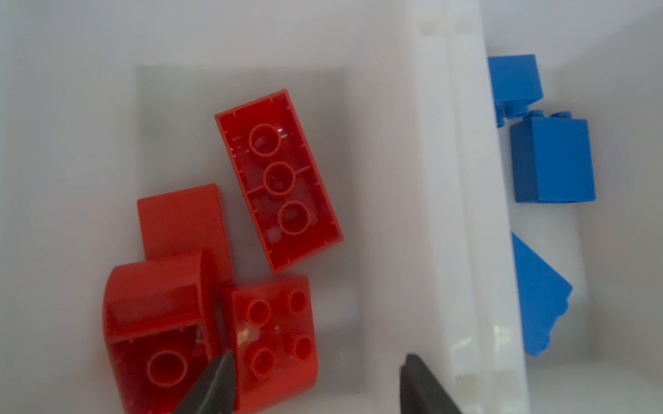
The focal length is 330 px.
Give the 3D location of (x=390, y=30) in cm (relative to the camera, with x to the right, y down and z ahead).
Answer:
(1.9, -5.2, 10.3)

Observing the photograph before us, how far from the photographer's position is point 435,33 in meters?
0.092

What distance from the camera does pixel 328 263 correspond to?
0.528 ft

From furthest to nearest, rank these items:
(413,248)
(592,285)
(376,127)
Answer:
(592,285)
(376,127)
(413,248)

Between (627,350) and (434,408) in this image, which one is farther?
(627,350)

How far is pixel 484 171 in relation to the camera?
0.091 metres

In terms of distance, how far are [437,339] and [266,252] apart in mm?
70

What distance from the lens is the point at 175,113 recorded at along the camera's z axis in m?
0.151

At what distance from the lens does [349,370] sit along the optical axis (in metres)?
0.160

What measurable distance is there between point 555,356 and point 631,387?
28 millimetres

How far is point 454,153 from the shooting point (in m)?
0.091

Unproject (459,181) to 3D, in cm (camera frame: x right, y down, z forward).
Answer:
(3.4, -0.7, 9.0)

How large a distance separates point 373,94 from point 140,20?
0.296 feet

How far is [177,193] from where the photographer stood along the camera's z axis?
13.5 cm

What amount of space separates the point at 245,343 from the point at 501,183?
102mm

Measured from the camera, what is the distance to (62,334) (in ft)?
0.307

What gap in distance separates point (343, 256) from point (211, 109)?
0.090 metres

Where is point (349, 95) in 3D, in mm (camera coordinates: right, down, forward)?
(9, -51, 160)

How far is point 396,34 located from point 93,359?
13.6 centimetres

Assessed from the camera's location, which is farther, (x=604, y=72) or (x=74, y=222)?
(x=604, y=72)

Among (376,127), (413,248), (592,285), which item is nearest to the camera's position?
(413,248)

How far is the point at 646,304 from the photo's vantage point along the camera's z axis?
0.157m

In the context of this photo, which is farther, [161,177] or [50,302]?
[161,177]
